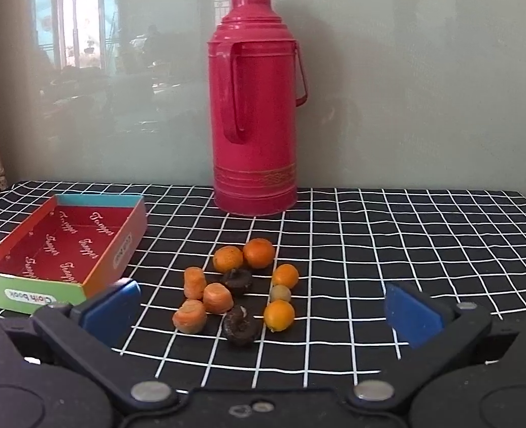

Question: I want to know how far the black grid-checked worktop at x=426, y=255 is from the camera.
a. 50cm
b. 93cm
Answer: a

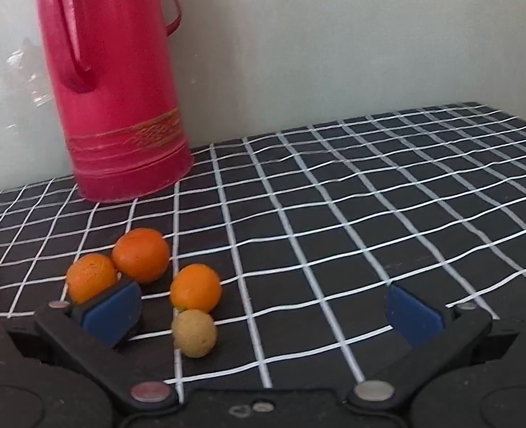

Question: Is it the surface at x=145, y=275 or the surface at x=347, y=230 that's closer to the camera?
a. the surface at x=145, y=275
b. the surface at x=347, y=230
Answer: a

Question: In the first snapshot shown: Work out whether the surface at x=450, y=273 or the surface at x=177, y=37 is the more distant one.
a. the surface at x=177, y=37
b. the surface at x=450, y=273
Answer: a

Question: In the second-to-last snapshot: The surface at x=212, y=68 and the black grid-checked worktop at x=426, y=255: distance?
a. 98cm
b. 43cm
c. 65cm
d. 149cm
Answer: b

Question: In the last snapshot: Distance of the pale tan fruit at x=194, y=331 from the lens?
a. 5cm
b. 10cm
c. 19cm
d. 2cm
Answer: c

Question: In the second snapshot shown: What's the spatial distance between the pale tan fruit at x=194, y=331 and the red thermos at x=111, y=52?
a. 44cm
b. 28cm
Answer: b

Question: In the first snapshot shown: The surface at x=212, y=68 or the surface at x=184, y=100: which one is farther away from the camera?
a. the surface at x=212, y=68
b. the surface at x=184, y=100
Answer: b

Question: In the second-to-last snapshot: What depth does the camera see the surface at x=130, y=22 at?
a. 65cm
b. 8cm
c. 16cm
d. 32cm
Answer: a

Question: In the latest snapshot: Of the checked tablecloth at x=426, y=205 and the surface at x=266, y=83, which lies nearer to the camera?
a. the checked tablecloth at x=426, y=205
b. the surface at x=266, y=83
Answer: a

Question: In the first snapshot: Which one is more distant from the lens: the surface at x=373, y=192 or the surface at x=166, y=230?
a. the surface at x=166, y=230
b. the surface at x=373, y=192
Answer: b

